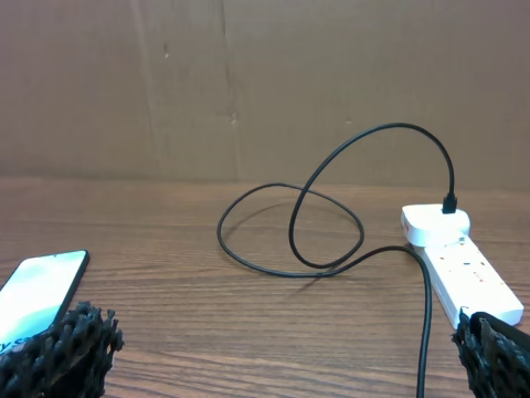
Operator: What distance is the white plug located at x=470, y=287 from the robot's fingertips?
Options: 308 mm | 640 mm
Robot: 308 mm
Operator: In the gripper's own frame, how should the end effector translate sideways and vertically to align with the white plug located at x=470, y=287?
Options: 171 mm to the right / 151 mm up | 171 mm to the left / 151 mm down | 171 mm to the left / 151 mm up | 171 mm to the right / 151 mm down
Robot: 171 mm to the right / 151 mm down
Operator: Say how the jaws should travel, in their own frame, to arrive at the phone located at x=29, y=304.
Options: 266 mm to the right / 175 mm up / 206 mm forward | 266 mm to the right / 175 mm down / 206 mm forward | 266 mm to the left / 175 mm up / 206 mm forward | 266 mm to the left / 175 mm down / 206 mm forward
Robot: 266 mm to the left / 175 mm down / 206 mm forward
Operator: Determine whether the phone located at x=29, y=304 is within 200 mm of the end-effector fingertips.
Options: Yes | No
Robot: No
